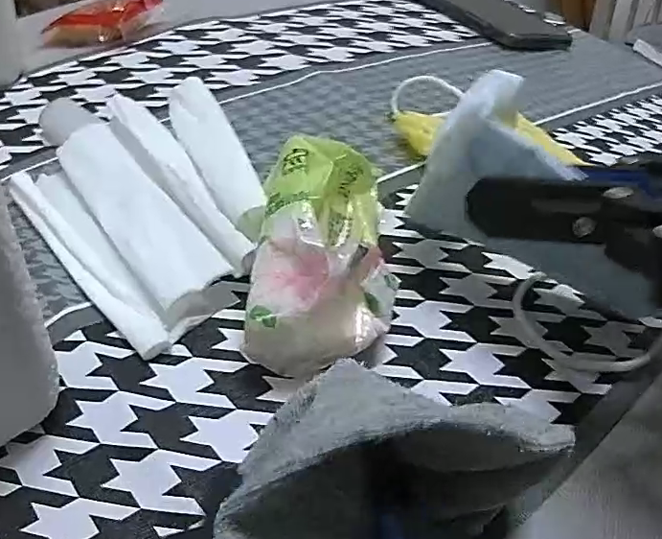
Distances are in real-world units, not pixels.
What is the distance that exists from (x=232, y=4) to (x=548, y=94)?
0.260m

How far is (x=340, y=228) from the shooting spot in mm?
170

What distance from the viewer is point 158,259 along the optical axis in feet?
0.607

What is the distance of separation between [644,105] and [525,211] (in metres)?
0.286

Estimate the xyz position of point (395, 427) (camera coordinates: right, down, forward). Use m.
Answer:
(0.011, 0.027, 0.099)

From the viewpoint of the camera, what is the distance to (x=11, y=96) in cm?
30.8

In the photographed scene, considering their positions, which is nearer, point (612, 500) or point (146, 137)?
point (612, 500)

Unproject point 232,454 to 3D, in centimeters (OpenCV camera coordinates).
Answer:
(-2.5, 4.7, 14.5)

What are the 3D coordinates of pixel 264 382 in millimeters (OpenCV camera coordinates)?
(-19, 32, 164)

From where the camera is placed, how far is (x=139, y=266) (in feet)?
0.605

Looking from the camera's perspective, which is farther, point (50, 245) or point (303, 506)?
point (50, 245)

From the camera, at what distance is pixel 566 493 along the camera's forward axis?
141mm

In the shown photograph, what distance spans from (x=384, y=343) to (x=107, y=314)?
0.284 ft

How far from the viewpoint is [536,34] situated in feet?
1.375

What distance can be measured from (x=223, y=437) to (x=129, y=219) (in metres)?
0.090

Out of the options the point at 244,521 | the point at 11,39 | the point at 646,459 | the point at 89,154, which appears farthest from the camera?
the point at 11,39

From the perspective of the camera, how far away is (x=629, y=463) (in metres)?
0.149

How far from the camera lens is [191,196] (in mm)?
202

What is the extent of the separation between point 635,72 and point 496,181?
35.6 centimetres

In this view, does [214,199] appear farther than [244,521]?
Yes

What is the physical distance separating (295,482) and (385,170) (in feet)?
0.570

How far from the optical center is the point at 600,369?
0.177m

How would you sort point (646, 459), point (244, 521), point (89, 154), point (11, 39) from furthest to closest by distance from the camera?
point (11, 39), point (89, 154), point (646, 459), point (244, 521)
